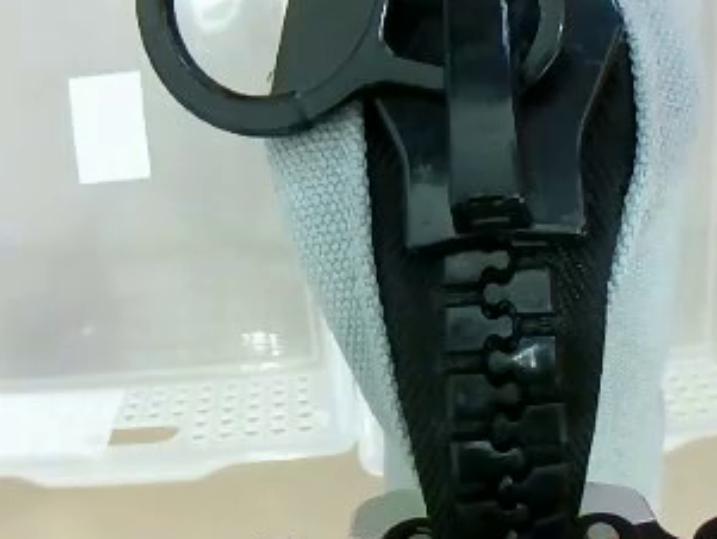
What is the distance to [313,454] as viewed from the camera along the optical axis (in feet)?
1.215

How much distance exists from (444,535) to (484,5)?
0.063 metres

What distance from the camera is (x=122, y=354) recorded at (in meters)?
0.428

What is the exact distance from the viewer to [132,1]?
1.263 feet

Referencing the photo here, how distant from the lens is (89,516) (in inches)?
17.85

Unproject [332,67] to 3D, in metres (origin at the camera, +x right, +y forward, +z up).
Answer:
(-0.003, 0.101, 0.024)

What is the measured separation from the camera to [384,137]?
0.101m

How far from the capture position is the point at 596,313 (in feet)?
0.333

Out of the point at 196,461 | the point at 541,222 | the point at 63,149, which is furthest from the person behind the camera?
the point at 63,149

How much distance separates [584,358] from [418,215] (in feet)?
0.087

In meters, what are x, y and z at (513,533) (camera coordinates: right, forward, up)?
(0.018, 0.100, -0.032)

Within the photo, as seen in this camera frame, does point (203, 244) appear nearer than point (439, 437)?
No

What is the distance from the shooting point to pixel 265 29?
0.392 meters

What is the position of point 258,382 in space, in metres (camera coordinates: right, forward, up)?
(-0.050, 0.425, -0.056)

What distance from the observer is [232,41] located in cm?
39.2

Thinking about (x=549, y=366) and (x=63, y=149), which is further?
(x=63, y=149)

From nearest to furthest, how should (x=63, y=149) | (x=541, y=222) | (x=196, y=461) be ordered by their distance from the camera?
(x=541, y=222)
(x=196, y=461)
(x=63, y=149)

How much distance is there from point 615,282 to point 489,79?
0.030m

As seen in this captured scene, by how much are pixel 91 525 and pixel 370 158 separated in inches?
16.31

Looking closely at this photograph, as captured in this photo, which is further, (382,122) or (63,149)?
(63,149)

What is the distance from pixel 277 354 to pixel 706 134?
9.78 inches

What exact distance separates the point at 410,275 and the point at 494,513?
0.030 metres

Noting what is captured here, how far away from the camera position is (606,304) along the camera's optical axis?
0.103 metres
